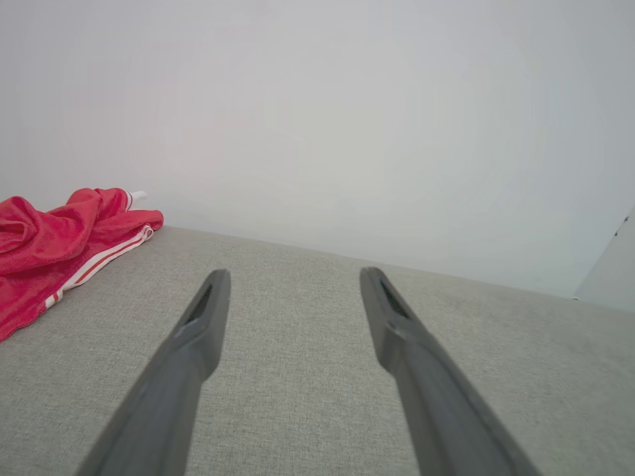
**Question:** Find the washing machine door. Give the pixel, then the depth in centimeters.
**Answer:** I can't tell, because I don't see any washing machine door.

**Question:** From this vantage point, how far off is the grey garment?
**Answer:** I can't find the grey garment in this picture.

**Question:** Point to the garment, then give the depth in centimeters.
**Answer:** x=6, y=264, 25.9 cm

**Question:** depth of the surface at x=319, y=455
**Answer:** 22.1 cm

**Question:** From the surface at x=67, y=99, how far is the surface at x=354, y=131?
**Answer:** 48.2 cm

